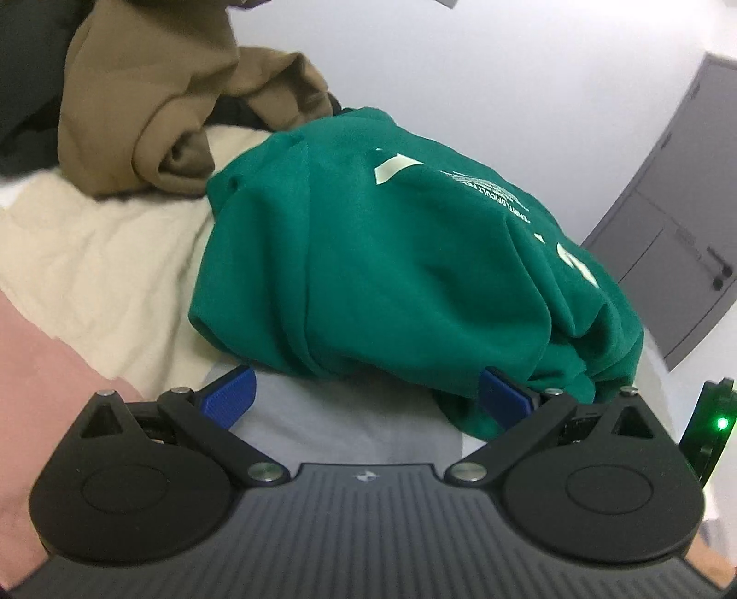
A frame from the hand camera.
**Question:** What depth would a depth sensor at the camera report for the brown garment at (152, 102)? (Unit: mm) A rough figure will do. Digits only.
**Answer:** 195

**Question:** Can you measure the brown garment at (152, 102) to the spot at pixel (555, 454)? (Unit: mm) A rough figure will do. Digits only.
**Answer:** 310

**Question:** Camera distance of the patchwork quilt at (92, 258)? (Unit: mm) A rough figure will do. Digits only.
**Answer:** 158

**Question:** Which is the closer of the two, the spot at pixel (555, 454) or the spot at pixel (288, 345)?
**Answer:** spot at pixel (555, 454)

**Question:** Estimate the real-world distance between the spot at pixel (383, 65) and the spot at pixel (154, 84). (Unit: mm) A rough figure will do. Digits only.
**Answer:** 1313

